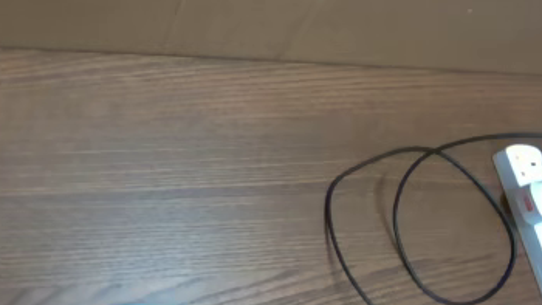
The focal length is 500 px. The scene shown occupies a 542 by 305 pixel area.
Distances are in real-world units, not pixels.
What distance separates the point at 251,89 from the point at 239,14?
97mm

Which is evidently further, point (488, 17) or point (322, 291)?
point (488, 17)

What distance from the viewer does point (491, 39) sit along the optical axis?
0.697 meters

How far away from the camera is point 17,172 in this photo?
46.1 cm

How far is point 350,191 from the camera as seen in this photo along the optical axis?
60.4 centimetres

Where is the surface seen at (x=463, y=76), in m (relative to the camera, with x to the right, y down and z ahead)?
(0.267, -0.106, 0.755)

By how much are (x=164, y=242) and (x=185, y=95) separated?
0.172 metres

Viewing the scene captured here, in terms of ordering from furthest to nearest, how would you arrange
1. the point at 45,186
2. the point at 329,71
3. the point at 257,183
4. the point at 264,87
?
the point at 329,71 → the point at 264,87 → the point at 257,183 → the point at 45,186

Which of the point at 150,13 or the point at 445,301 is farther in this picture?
the point at 445,301

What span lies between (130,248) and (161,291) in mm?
52

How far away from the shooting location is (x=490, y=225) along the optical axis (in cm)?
66.5

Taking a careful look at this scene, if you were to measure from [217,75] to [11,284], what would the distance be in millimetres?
320

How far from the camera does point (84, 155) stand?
19.45 inches

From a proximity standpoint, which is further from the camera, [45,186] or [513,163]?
[513,163]

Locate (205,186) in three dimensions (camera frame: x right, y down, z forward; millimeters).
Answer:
(-71, 37, 534)

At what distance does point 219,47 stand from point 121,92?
0.127 metres

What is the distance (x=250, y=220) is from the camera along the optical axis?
0.538 metres

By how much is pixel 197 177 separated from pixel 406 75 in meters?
0.341

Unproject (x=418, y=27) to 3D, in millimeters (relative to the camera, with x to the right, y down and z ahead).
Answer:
(173, -149, 635)

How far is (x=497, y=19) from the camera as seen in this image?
2.144ft

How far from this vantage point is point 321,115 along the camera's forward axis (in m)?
0.632

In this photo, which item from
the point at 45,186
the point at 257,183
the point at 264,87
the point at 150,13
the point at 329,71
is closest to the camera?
the point at 45,186

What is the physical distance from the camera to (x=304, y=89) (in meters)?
0.637
